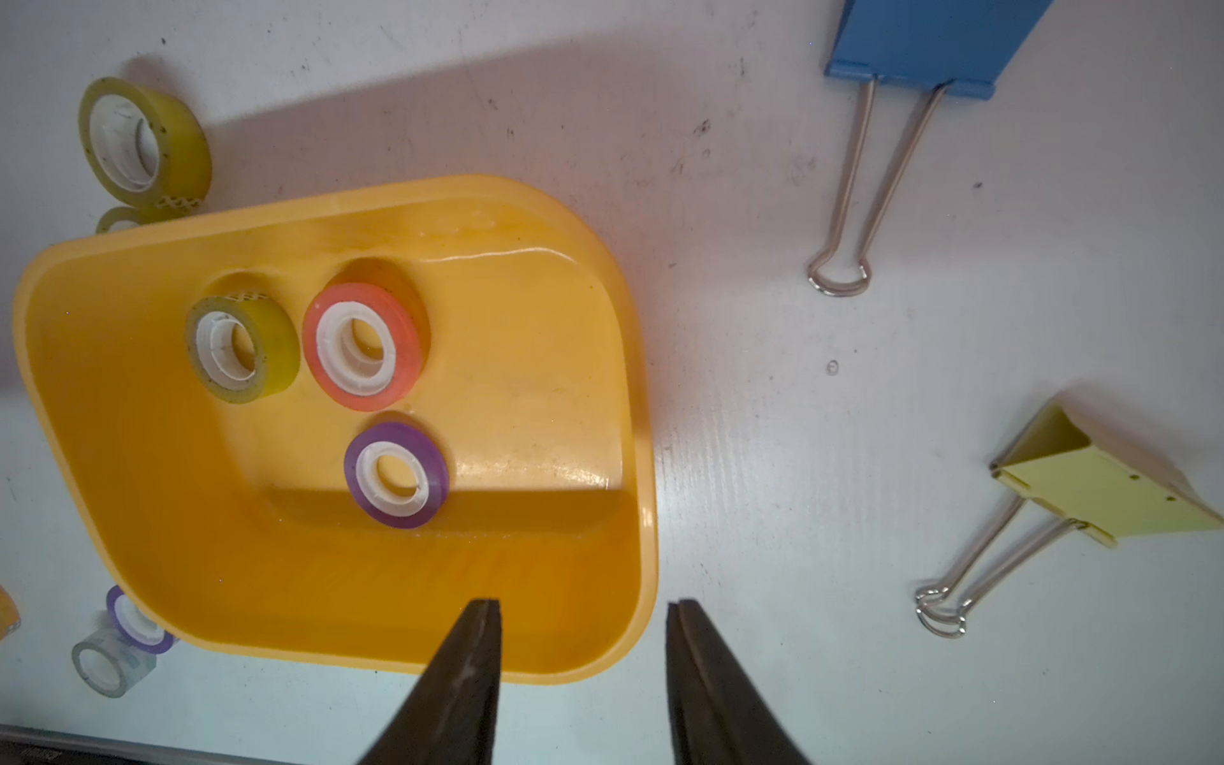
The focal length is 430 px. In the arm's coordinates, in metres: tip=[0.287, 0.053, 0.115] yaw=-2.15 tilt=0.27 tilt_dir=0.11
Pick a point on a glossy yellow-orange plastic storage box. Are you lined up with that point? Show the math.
Glossy yellow-orange plastic storage box: pixel (236, 537)
Where the gripper would land: (640, 437)
Offset right in the image ≈ -0.216 m
Offset up in the image ≈ -0.062 m
Image right, in the arm's axes = (cos(yaw), sin(yaw)) = (cos(-2.15), sin(-2.15)) = (-0.547, -0.837)
Image up, in the arm's axes = (-sin(yaw), cos(yaw)) = (0.837, -0.547)
Move = offset right × image right + offset up × image up = -0.216 × (-0.547, -0.837) + (-0.062) × (0.837, -0.547) = (0.066, 0.215) m
Target = tip + move = (0.287, 0.053) + (0.066, 0.215) = (0.353, 0.268) m
Length of the move = √(0.066² + 0.215²) = 0.225 m
Lined up (within 0.02 m)? 0.225 ≥ 0.02, so no
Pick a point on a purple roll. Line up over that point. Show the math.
Purple roll: pixel (393, 439)
Where the gripper would land: (640, 437)
Offset right in the image ≈ -0.122 m
Offset up in the image ≈ -0.007 m
Image right, in the arm's axes = (cos(yaw), sin(yaw)) = (cos(-2.15), sin(-2.15)) = (-0.547, -0.837)
Image up, in the arm's axes = (-sin(yaw), cos(yaw)) = (0.837, -0.547)
Move = offset right × image right + offset up × image up = -0.122 × (-0.547, -0.837) + (-0.007) × (0.837, -0.547) = (0.061, 0.106) m
Target = tip + move = (0.287, 0.053) + (0.061, 0.106) = (0.348, 0.159) m
Length of the move = √(0.061² + 0.106²) = 0.122 m
Lined up already (within 0.02 m)? 0.122 ≥ 0.02, so no
